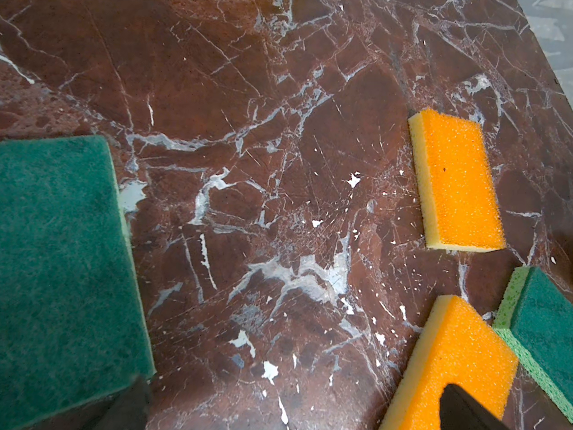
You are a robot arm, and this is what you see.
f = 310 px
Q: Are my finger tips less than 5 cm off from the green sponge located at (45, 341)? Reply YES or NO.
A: NO
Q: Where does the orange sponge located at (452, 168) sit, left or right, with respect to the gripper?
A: Right
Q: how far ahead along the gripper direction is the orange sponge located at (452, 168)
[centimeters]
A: 19.4 cm
